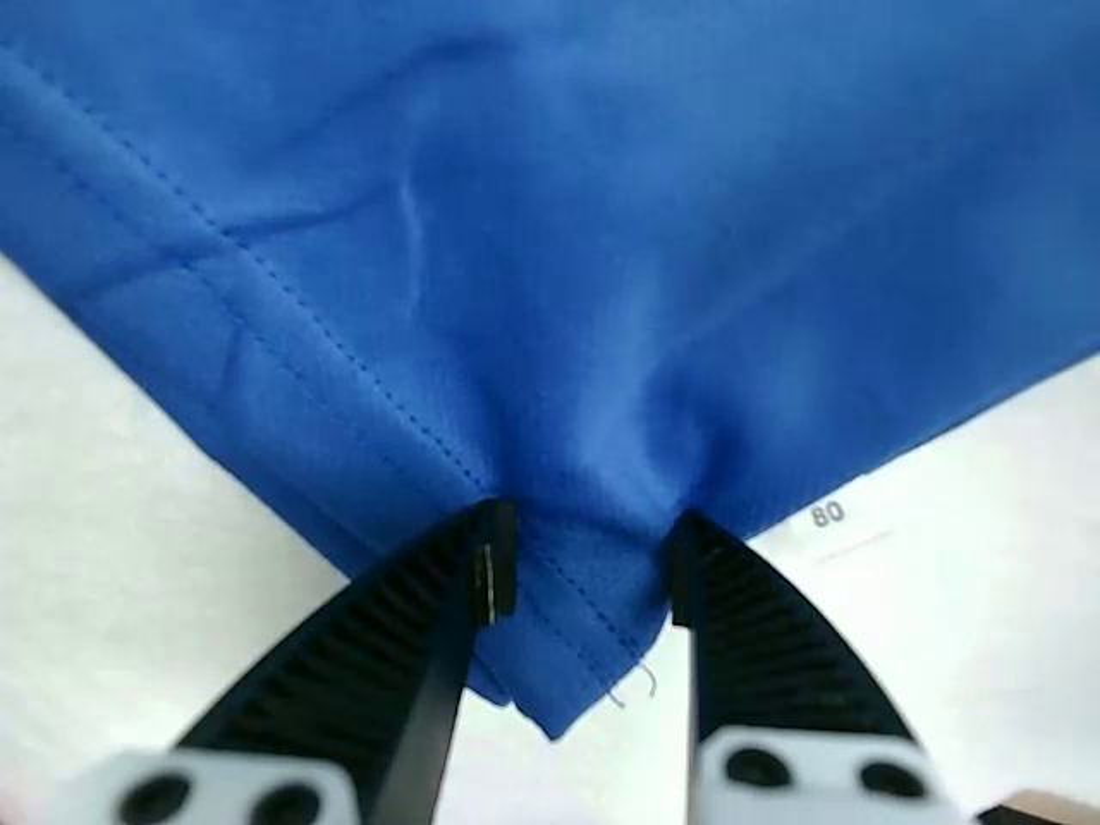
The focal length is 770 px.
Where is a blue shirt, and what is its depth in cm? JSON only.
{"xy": [568, 310], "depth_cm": 11.2}
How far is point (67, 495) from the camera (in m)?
0.125
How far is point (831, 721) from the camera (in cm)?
8.1
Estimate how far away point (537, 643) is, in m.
0.139
